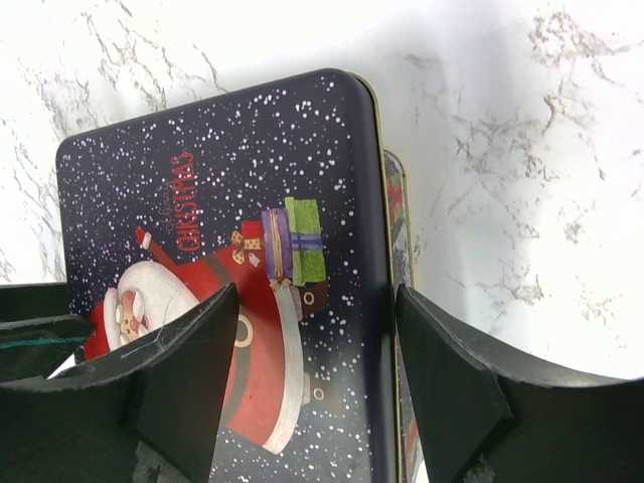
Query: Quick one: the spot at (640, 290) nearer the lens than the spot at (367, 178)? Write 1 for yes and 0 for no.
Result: 0
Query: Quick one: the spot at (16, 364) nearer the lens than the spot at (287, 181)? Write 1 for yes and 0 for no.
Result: 0
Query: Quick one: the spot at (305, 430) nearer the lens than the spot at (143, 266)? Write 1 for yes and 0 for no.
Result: 1
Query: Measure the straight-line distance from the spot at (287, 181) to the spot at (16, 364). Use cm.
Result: 14.9cm.
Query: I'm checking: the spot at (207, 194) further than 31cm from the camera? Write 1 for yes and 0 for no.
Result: 0
